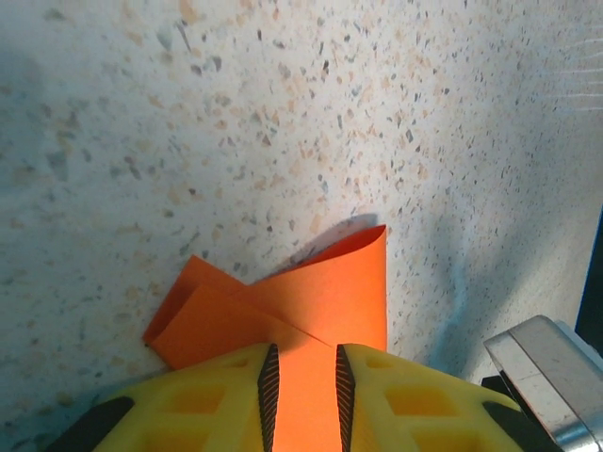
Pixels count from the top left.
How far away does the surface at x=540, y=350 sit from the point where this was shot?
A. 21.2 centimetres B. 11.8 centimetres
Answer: B
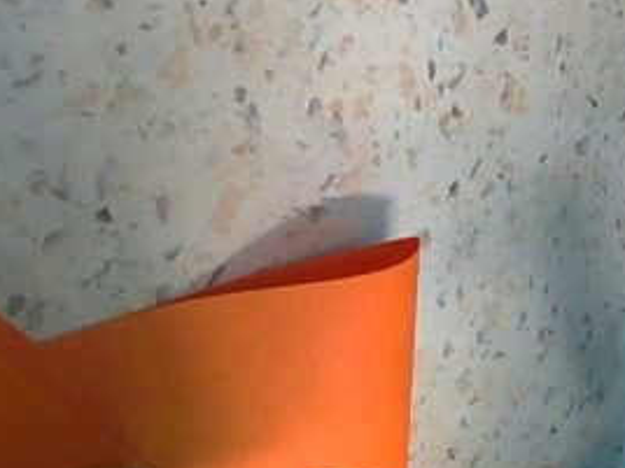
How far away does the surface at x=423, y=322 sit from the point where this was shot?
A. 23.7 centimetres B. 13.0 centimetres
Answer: B
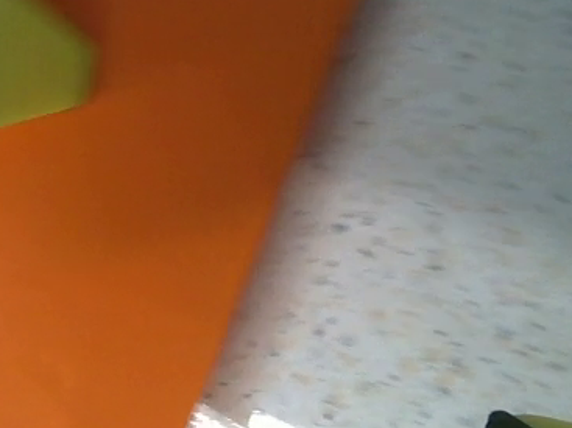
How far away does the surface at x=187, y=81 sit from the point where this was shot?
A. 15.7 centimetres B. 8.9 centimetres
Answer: A
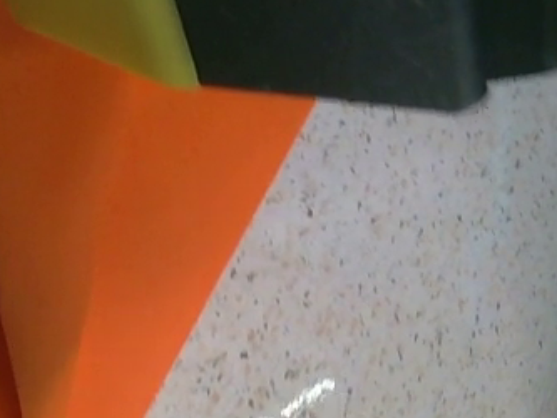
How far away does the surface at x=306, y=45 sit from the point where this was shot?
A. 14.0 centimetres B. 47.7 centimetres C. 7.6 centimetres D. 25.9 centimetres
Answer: C
